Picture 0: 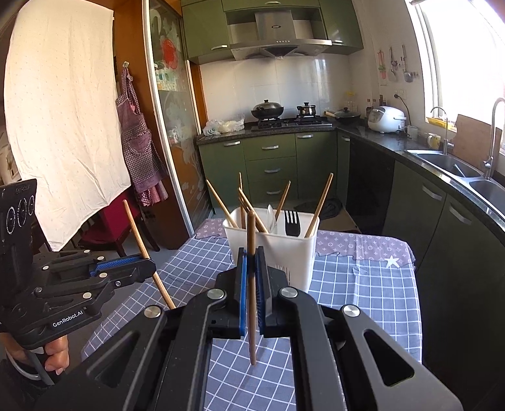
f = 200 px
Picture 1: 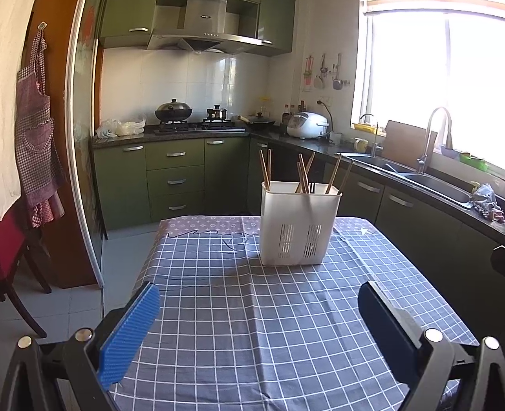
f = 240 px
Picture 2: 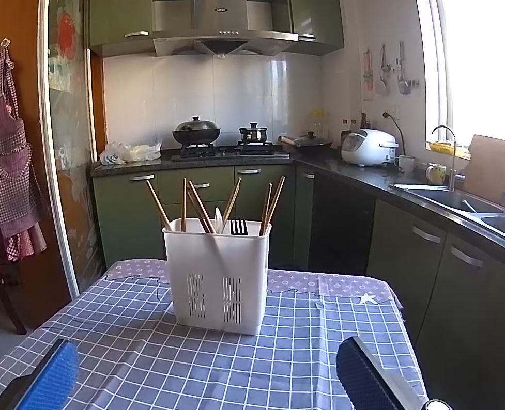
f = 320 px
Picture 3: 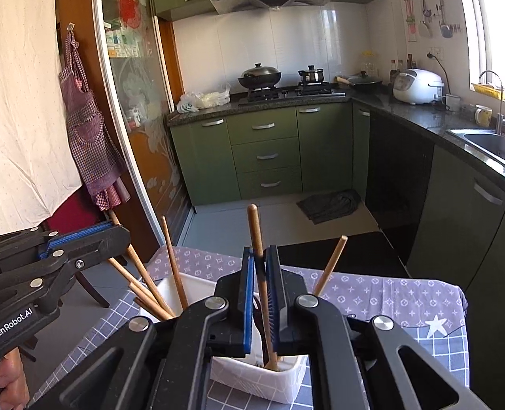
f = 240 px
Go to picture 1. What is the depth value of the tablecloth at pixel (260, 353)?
28.2 cm
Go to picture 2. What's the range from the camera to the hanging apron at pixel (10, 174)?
107.6 cm
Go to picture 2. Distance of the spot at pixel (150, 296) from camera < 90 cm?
Yes
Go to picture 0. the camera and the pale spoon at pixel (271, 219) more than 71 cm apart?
No
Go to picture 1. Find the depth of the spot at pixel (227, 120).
223.8 cm
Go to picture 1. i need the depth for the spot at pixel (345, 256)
51.0 cm
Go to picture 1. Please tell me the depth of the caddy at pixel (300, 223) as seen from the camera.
43.5 cm
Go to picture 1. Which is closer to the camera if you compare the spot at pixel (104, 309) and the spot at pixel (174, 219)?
The spot at pixel (174, 219)
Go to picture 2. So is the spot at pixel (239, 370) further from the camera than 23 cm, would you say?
Yes
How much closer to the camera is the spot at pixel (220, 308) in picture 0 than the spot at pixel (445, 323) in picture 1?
22.7 cm
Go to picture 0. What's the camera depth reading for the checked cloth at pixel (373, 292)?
31.3 cm
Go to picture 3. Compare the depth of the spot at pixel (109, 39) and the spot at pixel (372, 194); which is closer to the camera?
The spot at pixel (109, 39)
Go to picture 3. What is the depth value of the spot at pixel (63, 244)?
10.6 cm
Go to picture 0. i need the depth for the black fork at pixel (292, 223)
32.0 cm
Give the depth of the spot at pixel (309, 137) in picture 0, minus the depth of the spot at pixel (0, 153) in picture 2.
61.1 cm
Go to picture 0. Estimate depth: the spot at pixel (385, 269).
35.1 cm
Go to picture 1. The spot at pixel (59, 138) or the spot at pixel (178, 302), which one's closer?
The spot at pixel (178, 302)
